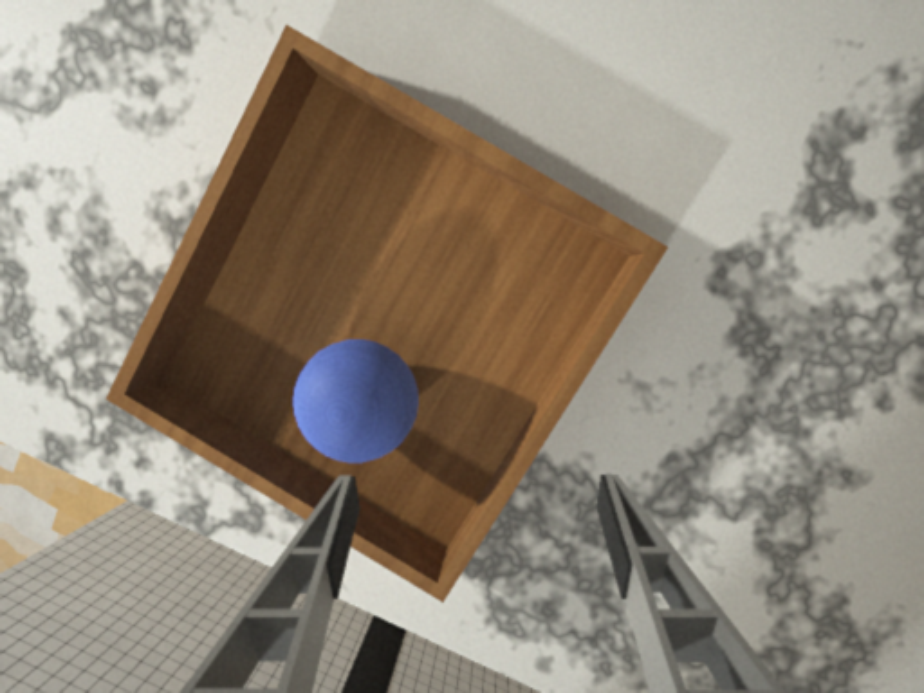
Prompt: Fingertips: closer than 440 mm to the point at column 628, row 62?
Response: yes

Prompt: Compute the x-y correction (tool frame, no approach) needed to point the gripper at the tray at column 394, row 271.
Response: left by 40 mm and up by 11 mm

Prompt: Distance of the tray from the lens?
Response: 279 mm

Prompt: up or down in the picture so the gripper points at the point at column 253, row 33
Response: up

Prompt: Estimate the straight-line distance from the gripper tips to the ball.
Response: 90 mm

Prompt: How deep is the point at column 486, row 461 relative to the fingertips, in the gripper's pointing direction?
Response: 105 mm

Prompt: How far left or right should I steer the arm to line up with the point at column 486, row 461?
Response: right by 6 mm

